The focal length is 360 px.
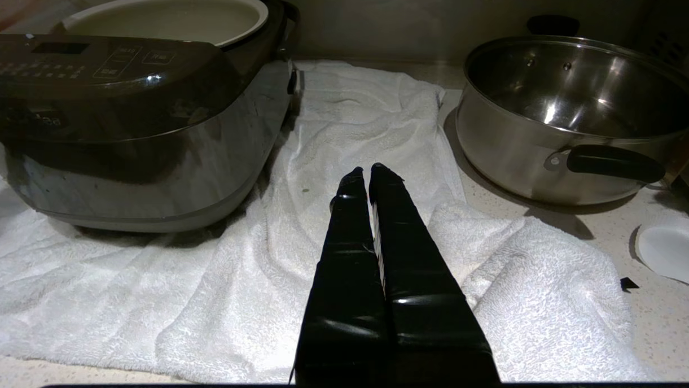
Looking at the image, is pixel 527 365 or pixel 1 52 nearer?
pixel 527 365

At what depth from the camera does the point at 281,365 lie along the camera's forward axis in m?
0.296

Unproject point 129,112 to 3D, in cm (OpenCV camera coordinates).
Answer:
(-15.5, -5.8, 26.1)

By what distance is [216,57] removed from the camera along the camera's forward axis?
0.952 ft

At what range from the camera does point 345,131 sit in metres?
0.508

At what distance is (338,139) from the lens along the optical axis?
496mm

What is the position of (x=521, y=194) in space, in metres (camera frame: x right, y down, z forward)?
(0.209, 0.001, 0.433)

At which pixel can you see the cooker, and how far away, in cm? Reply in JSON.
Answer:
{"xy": [121, 130], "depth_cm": 26.6}

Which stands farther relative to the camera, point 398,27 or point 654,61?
point 398,27

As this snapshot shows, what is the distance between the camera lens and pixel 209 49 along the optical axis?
28.8 centimetres

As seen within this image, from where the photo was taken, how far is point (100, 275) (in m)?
0.354

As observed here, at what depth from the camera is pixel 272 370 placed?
29.2 cm

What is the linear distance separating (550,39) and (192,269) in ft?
1.798

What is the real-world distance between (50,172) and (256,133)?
17.5 cm

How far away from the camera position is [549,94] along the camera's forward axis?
0.522 meters

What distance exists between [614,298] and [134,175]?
0.394 meters

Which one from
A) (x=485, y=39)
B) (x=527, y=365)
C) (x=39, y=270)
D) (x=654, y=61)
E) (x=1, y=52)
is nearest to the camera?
(x=527, y=365)

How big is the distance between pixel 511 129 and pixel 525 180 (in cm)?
6.6
